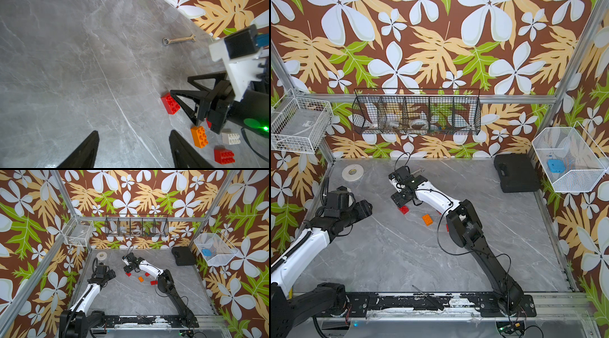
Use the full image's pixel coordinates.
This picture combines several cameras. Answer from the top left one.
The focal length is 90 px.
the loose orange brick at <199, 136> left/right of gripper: right
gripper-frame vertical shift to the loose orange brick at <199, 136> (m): down: 0.167
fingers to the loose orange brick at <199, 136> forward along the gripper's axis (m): 0.117
